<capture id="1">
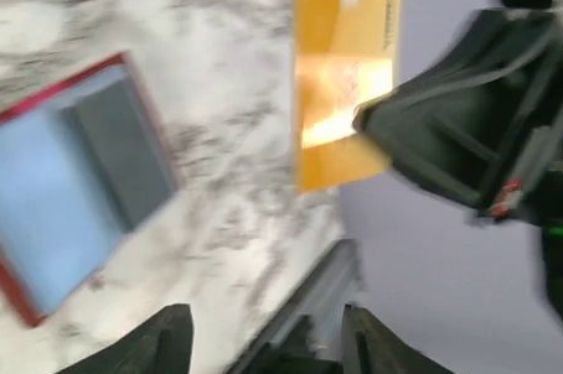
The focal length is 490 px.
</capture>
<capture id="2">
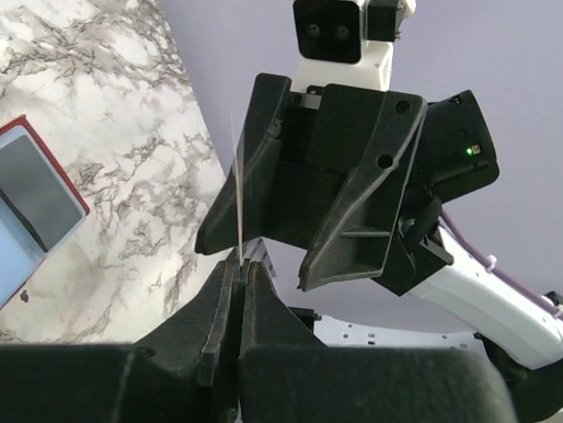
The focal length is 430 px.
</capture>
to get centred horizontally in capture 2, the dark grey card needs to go right.
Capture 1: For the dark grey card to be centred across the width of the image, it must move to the right.
